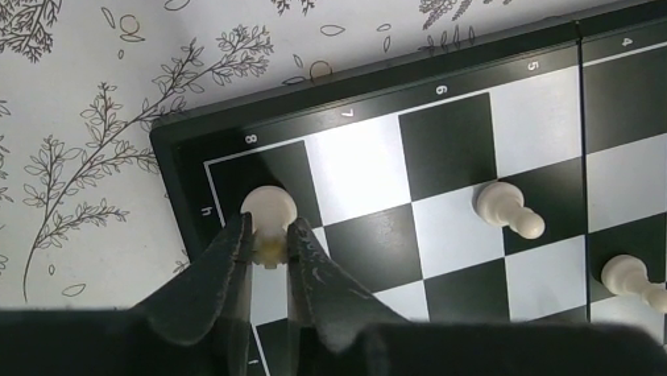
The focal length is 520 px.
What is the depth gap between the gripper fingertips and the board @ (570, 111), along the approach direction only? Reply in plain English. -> Along where the gripper points, the separation between its tips and the board @ (570, 111) is 0.044m.
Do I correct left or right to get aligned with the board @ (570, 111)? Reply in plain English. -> From the hand's current position, the board @ (570, 111) is to the right.
